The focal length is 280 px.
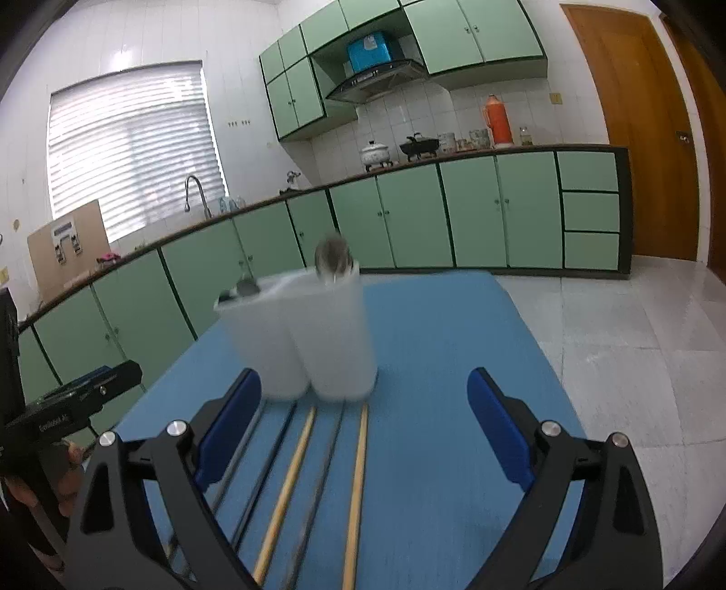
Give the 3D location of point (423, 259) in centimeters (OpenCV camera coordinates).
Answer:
(41.1, -27.1, 193.4)

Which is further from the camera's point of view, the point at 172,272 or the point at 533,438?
the point at 172,272

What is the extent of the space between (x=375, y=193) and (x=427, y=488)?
6.370 feet

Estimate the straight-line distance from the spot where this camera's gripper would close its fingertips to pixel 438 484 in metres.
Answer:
0.12

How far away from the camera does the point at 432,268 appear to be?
1.93 m

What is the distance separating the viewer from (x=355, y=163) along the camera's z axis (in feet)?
8.03

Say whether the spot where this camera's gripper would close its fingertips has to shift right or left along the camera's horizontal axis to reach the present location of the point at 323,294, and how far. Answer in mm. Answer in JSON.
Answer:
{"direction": "left", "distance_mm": 35}

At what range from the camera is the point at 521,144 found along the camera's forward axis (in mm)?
1296

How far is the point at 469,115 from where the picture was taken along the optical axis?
168.2 centimetres

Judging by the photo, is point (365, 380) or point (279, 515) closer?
point (279, 515)

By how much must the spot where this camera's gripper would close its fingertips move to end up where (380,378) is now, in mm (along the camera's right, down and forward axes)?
(15, 51, 164)

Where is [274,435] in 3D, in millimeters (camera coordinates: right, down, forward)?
(-91, 137, 243)

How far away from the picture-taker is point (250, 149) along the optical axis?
206.5cm

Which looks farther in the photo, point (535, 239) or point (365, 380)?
point (535, 239)

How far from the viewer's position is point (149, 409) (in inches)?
11.95

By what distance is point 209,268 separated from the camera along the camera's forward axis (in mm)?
1398

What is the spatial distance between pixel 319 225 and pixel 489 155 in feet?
4.38

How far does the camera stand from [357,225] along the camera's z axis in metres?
2.11

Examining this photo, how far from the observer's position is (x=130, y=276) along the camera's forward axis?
103.2 centimetres

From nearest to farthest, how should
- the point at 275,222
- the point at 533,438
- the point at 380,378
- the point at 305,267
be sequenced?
the point at 533,438, the point at 380,378, the point at 275,222, the point at 305,267

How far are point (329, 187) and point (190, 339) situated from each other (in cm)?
151.6

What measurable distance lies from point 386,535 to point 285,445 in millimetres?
131

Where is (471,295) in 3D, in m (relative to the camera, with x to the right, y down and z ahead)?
(0.165, -0.003, 0.413)

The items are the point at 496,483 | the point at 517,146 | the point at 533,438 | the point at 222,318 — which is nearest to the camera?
the point at 533,438

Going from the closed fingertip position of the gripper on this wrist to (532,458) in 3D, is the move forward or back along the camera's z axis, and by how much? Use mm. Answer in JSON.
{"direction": "back", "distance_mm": 71}

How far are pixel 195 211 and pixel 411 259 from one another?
168.0 centimetres

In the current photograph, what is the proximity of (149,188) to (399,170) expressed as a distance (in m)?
1.80
